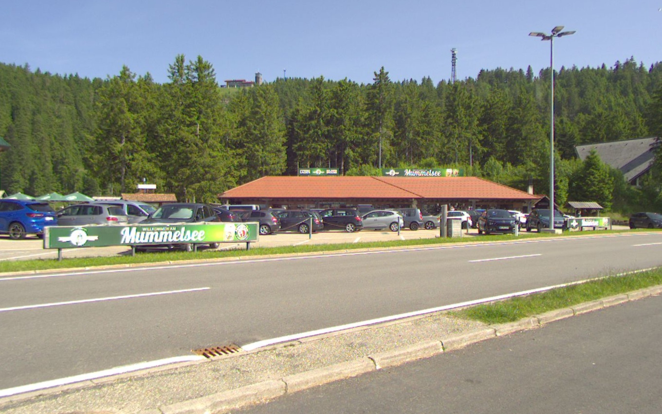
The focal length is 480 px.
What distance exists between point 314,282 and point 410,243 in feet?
31.7

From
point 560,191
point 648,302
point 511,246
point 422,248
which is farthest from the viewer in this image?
point 560,191

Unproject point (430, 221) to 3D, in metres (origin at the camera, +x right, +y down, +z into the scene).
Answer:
(7.58, 1.06, 37.52)

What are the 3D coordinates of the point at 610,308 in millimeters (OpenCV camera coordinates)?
(4059, 1424, 7302)

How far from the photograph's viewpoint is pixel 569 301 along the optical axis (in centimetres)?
720

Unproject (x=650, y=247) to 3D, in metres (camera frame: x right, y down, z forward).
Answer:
(11.42, 1.39, 18.03)

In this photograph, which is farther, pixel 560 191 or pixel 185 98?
pixel 560 191

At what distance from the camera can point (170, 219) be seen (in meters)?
13.0

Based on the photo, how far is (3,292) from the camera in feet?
23.8

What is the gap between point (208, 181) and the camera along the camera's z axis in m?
58.6

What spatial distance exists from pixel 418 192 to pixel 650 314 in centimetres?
5368

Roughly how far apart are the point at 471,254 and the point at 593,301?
6.48m

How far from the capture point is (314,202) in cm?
6083

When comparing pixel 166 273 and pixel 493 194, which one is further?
pixel 493 194

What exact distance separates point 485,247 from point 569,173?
64.1 meters

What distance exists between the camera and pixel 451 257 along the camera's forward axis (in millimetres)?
13230

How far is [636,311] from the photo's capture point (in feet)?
23.0

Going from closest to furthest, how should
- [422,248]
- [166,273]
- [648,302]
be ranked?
[648,302] < [166,273] < [422,248]

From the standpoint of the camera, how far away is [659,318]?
679cm

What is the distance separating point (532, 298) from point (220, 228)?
9277 mm

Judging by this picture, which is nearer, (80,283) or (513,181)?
(80,283)

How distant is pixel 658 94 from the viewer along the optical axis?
263 feet

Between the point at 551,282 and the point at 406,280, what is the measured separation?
2.73 m
